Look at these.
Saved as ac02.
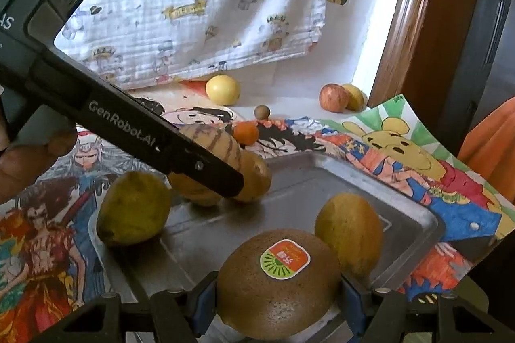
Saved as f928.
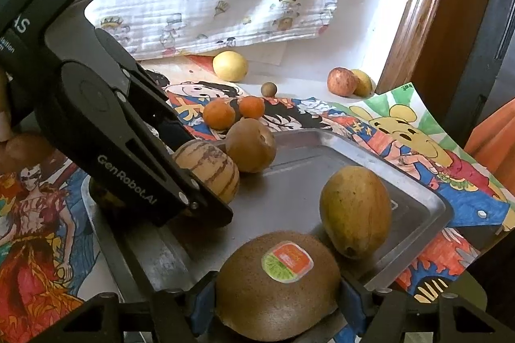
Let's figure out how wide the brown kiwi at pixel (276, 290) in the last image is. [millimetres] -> 51 millimeters.
